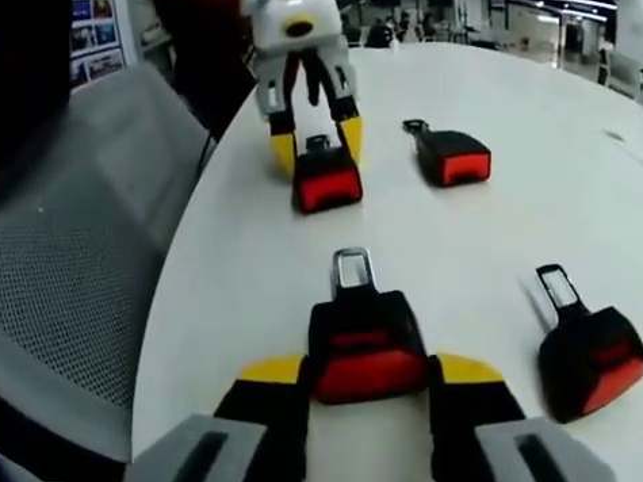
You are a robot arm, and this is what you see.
What's the depth of the spot at <588, 244> in this frame? Measure in centimeters. Don't use digits.

Fourteen centimetres

Report the depth difference of the spot at <546, 275> with respect to the spot at <454, 385>. Measure in centimeters. Don't use digits.

Five centimetres

Does the spot at <178, 160> lie farther from the camera than the spot at <531, 351>? (Y/N)

Y

Find the distance between the spot at <182, 316> and the camera. Measure in centimeters. Don't use digits.

Seventeen centimetres

camera to the spot at <563, 238> distance pls
Measure in centimeters. Don't use digits.

Fifteen centimetres

Estimate the distance that separates the spot at <588, 244> and the spot at <454, 385>. Measure in centimeters. Don't use digits.

Seventeen centimetres

